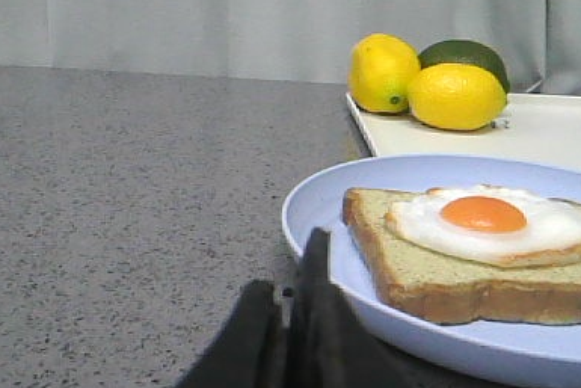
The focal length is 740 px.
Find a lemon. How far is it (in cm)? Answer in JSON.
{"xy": [384, 65], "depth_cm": 63.5}
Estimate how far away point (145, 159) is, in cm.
51.5
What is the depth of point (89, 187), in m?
0.456
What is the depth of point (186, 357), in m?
0.291
